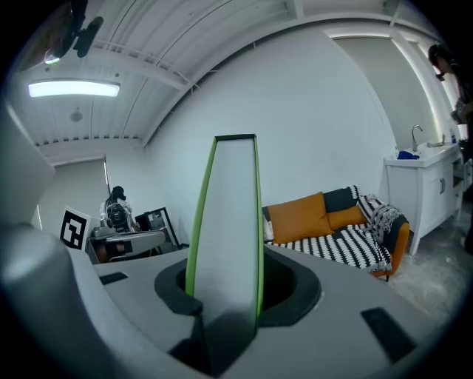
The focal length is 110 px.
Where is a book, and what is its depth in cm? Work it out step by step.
Position in the image: (227, 221)
Endpoints: (192, 233), (262, 235)
Size in pixels = √((262 − 192)² + (235 − 233)²) = 70 px
Real size ≈ 5.1 cm
Distance = focal length × real size ÷ size in pixels = 110 × 5.1 ÷ 70 = 8.0 cm
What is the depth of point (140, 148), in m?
2.092
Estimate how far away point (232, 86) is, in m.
1.138
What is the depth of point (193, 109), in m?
1.465
